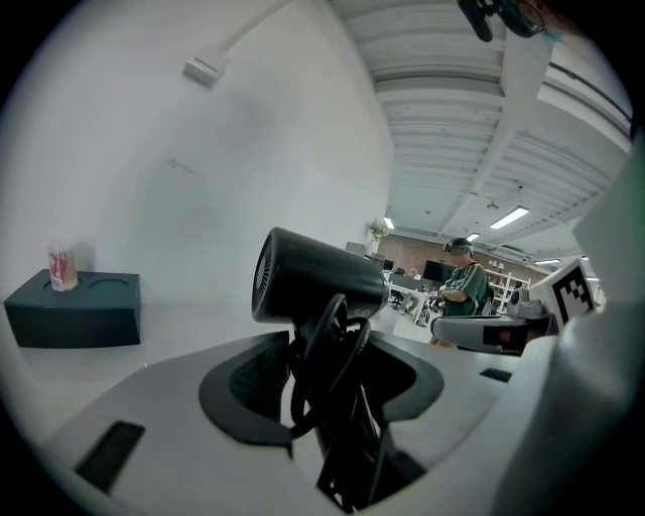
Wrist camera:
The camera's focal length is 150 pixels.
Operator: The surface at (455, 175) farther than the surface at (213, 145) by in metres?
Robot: 1.53
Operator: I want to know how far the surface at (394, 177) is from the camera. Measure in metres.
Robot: 2.58
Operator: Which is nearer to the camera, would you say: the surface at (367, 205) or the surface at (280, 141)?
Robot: surface at (280, 141)
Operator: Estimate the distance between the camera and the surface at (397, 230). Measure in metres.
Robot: 5.24
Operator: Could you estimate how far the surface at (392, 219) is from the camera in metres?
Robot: 4.98
